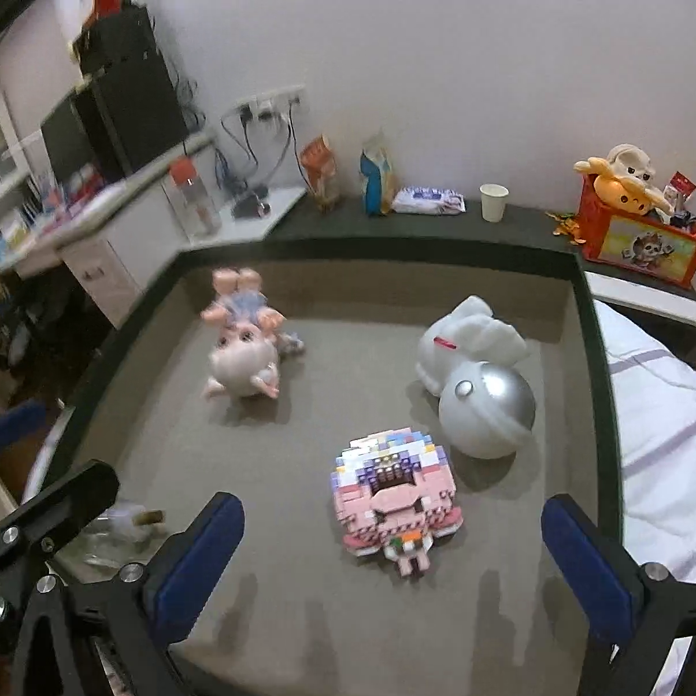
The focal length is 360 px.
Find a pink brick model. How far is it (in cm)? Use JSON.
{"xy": [392, 481], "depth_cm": 14.8}
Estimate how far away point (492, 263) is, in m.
0.192
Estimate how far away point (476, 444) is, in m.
0.150
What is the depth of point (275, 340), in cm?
19.9
